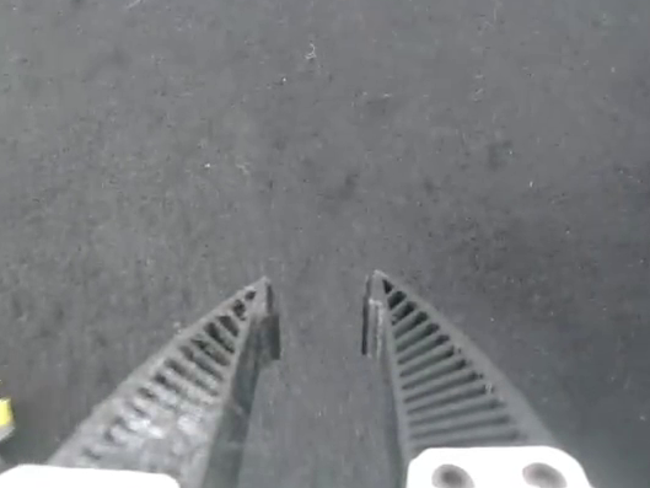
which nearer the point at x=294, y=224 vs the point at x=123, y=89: point at x=294, y=224
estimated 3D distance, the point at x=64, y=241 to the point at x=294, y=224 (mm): 98
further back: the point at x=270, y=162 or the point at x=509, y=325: point at x=270, y=162
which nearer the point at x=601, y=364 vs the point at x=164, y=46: point at x=601, y=364
